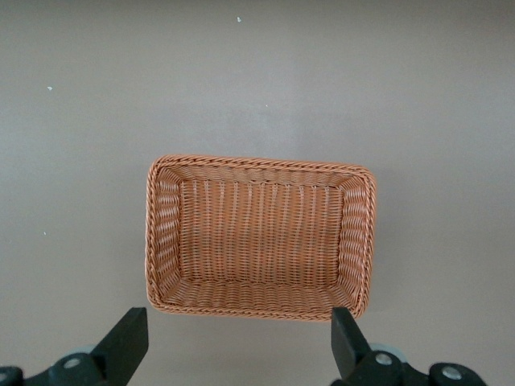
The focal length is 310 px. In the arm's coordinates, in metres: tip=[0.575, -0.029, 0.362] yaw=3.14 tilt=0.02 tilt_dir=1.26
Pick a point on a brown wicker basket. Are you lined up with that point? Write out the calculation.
Brown wicker basket: at (258, 237)
Going straight down, the gripper lands at: (255, 211)
Gap right in the picture ≈ 0.005 m
Gap up in the picture ≈ -0.045 m
Picture right, in the arm's axes = (cos(yaw), sin(yaw)) = (cos(3.14), sin(3.14)) = (-1.000, 0.002)
Picture up, in the arm's axes = (-sin(yaw), cos(yaw)) = (-0.002, -1.000)
Move = gap right × picture right + gap up × picture up = 0.005 × (-1.000, 0.002) + (-0.045) × (-0.002, -1.000) = (-0.005, 0.045) m
New position = tip + move = (0.575, -0.029) + (-0.005, 0.045) = (0.570, 0.016) m
Distance to move = √((-0.005)² + 0.045²) = 0.045 m
Lined up (within 0.02 m)? 0.045 ≥ 0.02, so no
